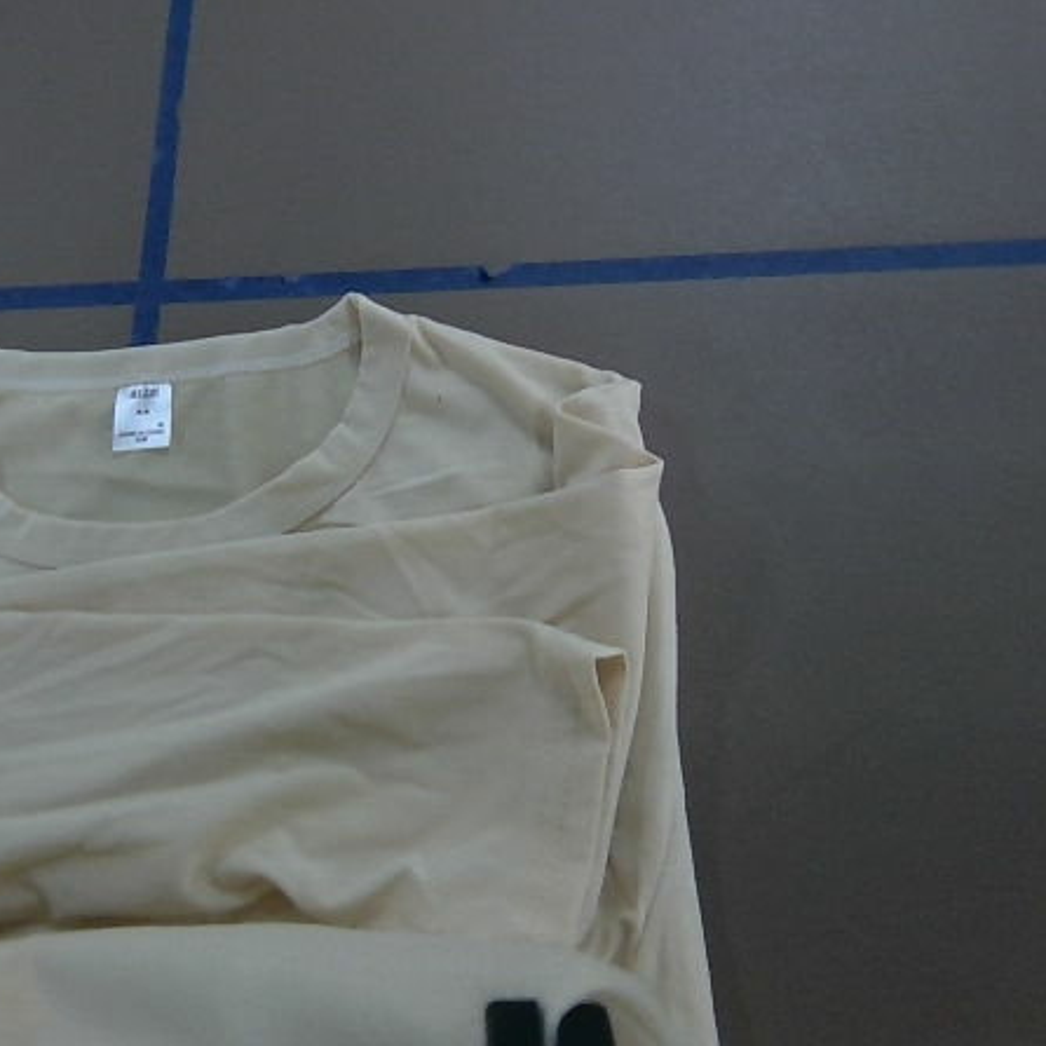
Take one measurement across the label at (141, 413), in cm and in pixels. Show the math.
Actual size ~ 2.4 cm
Endpoints: (141, 385), (141, 449)
Size in pixels = 449 - 385 = 64 px
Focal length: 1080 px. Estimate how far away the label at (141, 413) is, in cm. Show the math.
Depth = focal length * actual size / size in pixels = 1080 * 2.4 / 64 = 40.5 cm
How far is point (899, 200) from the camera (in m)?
0.39
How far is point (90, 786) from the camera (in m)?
0.34
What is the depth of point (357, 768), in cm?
33.5
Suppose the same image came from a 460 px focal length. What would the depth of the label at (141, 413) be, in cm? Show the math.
Depth = focal length * actual size / size in pixels = 460 * 2.4 / 64 = 17.2 cm
